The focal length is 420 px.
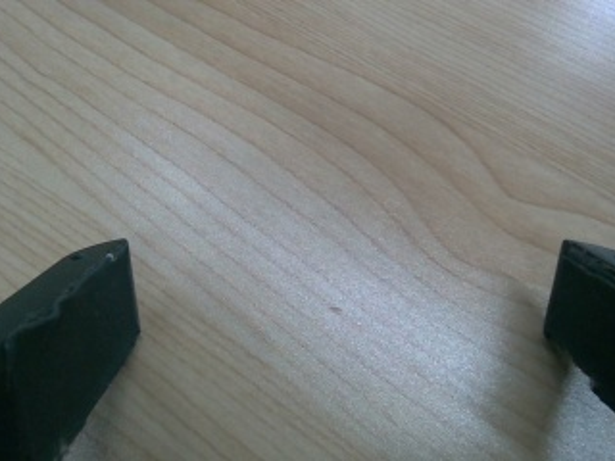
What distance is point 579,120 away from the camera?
0.409 feet

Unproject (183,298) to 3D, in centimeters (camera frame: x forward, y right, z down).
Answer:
(10.0, -3.0, 1.6)

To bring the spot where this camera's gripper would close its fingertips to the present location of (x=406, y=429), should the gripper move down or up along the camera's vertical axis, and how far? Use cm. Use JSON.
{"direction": "down", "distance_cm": 3.6}

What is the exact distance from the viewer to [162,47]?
138 millimetres

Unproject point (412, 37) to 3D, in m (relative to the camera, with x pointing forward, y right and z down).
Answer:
(0.140, 0.035, -0.065)

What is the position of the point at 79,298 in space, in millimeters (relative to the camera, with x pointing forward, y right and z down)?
(65, -36, 11)

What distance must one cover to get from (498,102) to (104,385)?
127 millimetres

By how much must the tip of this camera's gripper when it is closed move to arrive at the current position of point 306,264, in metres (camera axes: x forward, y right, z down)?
(-0.008, -0.008, 0.002)

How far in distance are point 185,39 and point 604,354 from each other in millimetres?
143

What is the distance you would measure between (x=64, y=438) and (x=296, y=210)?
2.75 inches

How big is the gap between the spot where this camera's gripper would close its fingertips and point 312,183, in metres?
0.020

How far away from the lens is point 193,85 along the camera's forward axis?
5.13 inches

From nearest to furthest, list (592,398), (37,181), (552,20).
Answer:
(592,398) < (37,181) < (552,20)

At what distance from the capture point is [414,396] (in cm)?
9.1

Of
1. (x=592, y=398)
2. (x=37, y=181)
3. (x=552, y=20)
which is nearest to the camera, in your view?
(x=592, y=398)

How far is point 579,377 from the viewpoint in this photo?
0.093m

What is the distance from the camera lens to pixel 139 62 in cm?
13.5

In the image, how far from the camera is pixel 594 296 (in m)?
0.072

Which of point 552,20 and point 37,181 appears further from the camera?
point 552,20

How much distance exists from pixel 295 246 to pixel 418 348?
0.125ft

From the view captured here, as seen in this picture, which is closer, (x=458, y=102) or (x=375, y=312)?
(x=375, y=312)

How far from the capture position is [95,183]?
11.4 centimetres

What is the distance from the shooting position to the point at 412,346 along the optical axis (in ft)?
0.314

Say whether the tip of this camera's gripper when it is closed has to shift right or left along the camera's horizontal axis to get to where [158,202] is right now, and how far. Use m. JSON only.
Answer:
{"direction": "left", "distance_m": 0.048}

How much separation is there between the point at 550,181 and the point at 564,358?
0.048 meters

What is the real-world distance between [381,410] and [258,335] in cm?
3.2

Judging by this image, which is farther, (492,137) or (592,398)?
(492,137)
